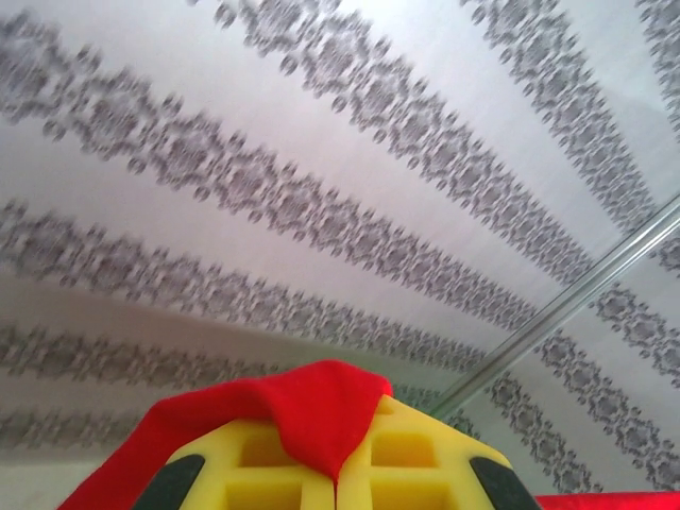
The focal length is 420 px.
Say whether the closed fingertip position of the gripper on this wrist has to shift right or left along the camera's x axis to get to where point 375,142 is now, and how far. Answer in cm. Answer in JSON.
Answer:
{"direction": "right", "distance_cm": 4.2}

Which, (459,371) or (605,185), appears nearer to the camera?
(605,185)

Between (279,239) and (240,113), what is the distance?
5.80 inches

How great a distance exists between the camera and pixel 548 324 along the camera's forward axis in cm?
82.5

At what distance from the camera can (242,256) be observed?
1.462 feet

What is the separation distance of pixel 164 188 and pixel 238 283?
0.146 meters

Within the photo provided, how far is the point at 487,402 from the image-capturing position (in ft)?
2.881

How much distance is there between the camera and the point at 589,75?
1.547 feet

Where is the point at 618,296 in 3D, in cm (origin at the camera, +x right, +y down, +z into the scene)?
(52.8, 7.1, 76.4)

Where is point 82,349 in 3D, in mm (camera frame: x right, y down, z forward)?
(-267, 96, 441)

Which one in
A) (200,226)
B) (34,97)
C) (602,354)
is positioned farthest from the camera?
(602,354)

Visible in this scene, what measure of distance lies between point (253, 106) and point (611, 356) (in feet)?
2.488

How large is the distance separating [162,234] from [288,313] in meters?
0.205

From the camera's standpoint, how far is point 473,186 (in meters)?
0.518

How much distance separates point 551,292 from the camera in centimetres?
80.2

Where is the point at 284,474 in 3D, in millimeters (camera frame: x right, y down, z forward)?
(-7, 31, 60)

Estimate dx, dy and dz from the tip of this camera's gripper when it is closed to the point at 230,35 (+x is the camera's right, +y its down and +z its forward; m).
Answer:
(-0.076, -0.196, 0.207)

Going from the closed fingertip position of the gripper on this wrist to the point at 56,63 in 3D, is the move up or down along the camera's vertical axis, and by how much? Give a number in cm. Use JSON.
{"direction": "up", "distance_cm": 16.2}

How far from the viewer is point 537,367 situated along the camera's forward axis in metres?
0.828

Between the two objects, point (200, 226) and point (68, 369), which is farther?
point (68, 369)

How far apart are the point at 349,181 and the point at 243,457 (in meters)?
0.385

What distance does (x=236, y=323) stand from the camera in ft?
1.675

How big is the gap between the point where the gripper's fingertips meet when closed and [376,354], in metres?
0.620

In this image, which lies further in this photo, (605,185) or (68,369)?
(605,185)

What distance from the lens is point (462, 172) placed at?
494 millimetres

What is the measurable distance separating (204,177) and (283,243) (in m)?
0.120

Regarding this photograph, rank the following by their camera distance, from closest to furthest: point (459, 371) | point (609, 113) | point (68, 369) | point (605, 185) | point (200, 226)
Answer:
point (200, 226)
point (68, 369)
point (609, 113)
point (605, 185)
point (459, 371)
